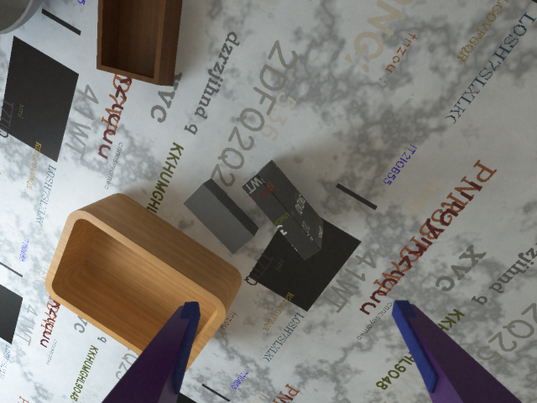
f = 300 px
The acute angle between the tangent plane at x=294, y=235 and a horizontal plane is 0 deg.
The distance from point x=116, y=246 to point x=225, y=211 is 15 cm.
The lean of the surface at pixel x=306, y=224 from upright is 0 deg.
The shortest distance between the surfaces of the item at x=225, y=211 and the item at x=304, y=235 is 4 cm.
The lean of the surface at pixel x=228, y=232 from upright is 90 deg.
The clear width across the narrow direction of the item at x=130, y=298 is 10 cm.
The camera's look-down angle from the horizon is 68 deg.
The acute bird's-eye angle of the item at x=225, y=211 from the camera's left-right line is 46 deg.
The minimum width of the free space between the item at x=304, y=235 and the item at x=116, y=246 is 9 cm.
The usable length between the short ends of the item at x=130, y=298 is 16 cm.
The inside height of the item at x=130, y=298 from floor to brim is 5 cm.
